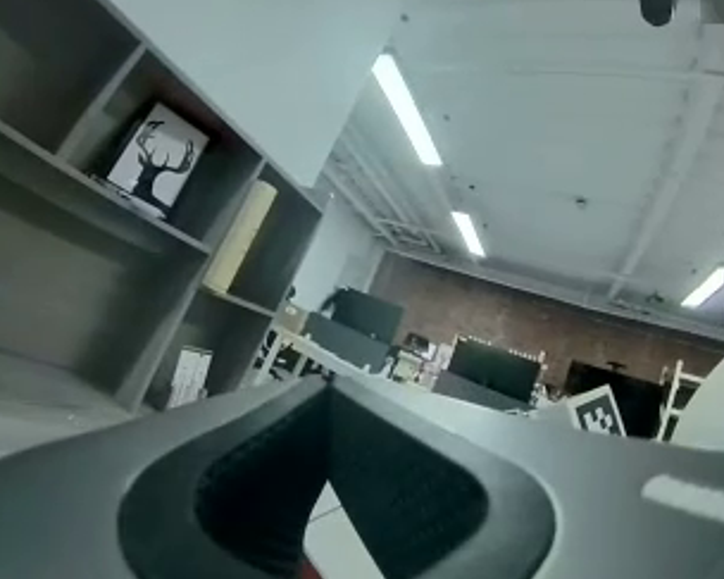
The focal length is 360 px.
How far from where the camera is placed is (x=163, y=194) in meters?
0.564

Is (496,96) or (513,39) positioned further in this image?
(496,96)

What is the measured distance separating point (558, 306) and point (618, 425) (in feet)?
17.638

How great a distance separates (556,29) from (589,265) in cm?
348.5

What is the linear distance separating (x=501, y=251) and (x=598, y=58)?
355.6 centimetres

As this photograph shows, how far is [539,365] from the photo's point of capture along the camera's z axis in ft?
7.962

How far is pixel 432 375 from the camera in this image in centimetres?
276.2

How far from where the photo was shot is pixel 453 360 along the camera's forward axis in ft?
8.870

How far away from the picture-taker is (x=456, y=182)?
12.222 ft

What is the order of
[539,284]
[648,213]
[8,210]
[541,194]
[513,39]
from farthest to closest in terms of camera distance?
[539,284] > [541,194] > [648,213] > [513,39] > [8,210]

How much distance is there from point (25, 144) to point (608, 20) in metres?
2.369

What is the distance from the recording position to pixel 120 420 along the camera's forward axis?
54.4 centimetres

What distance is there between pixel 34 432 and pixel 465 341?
263.9 centimetres

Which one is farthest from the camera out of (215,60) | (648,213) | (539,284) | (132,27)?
(539,284)

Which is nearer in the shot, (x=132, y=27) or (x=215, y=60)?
(x=132, y=27)

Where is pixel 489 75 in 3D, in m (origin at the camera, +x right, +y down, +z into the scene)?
(0.905, -1.405, 2.110)

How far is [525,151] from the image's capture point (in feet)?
9.072

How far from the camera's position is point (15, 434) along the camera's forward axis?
1.109 ft

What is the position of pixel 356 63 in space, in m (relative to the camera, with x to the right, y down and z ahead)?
(-0.006, -0.696, 0.971)

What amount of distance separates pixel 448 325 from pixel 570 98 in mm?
3875

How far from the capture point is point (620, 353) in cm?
449.1

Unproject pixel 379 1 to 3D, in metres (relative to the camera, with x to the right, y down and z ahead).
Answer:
(0.085, -0.953, 0.964)

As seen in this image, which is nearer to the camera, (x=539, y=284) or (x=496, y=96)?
(x=496, y=96)
